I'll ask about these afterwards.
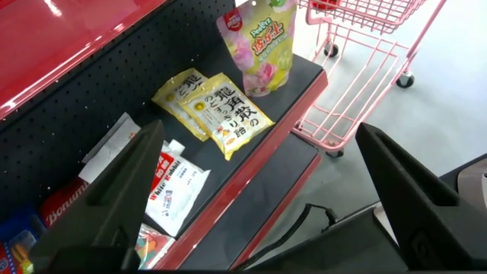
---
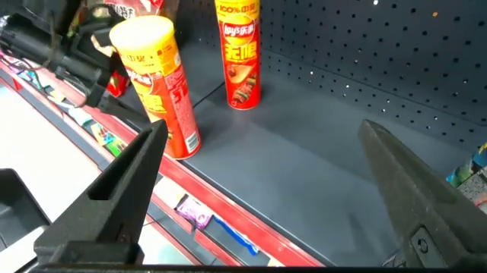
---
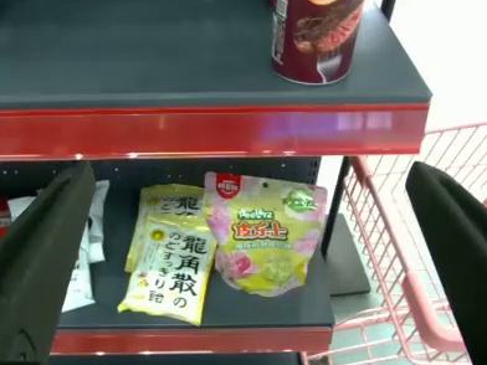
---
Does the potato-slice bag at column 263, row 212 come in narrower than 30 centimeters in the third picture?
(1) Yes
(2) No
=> 1
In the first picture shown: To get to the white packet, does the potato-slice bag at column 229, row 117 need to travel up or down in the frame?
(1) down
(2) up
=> 1
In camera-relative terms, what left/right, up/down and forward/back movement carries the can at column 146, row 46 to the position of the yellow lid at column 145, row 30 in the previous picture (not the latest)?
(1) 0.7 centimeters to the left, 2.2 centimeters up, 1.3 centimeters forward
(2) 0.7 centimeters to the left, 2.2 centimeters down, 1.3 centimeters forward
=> 1
